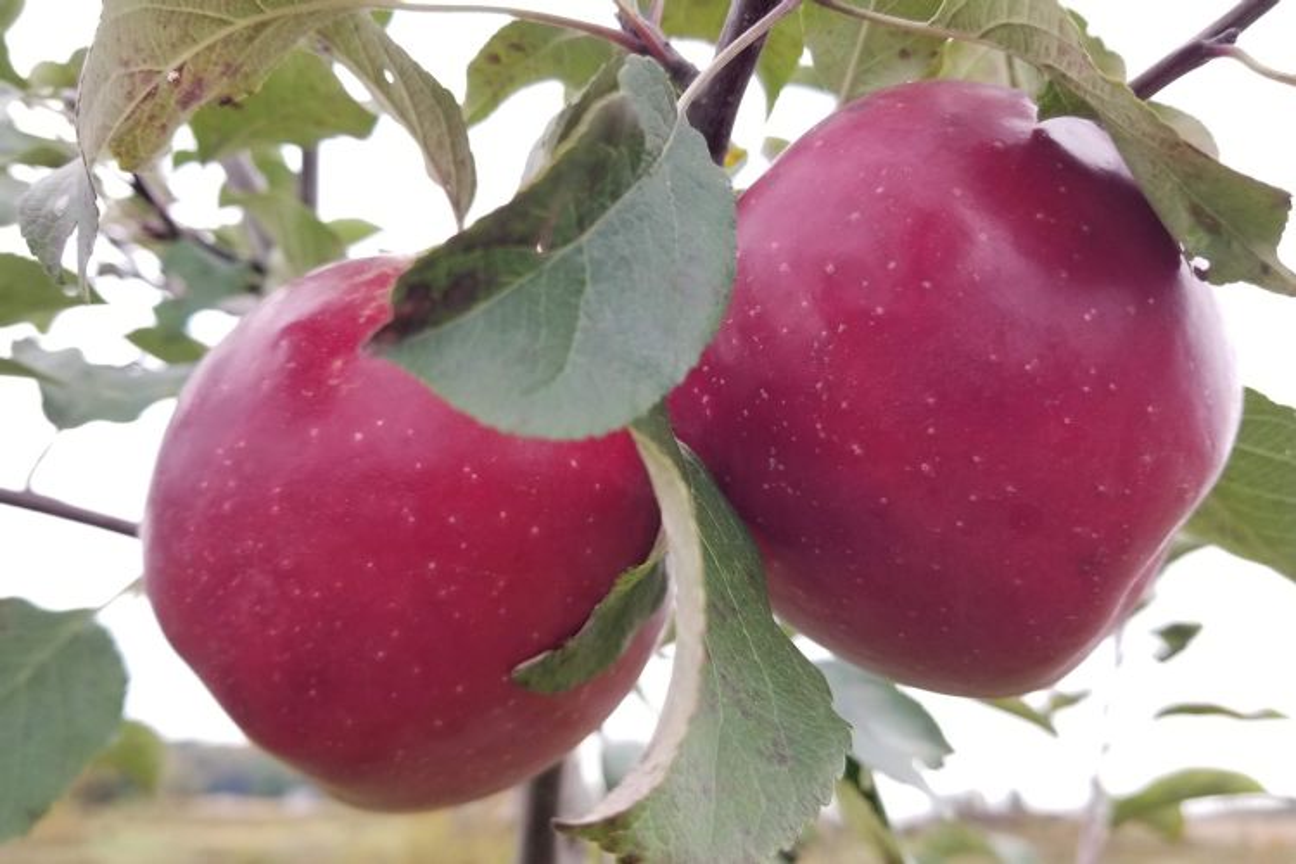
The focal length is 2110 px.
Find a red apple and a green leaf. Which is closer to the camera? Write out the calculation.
Red apple: pixel (958, 387), depth ≈ 28.0 cm
Green leaf: pixel (579, 279), depth ≈ 23.8 cm
Comparison: 23.8 < 28.0
Closer: green leaf
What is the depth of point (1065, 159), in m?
0.29
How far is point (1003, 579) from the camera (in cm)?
28.9
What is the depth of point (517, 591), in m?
0.30
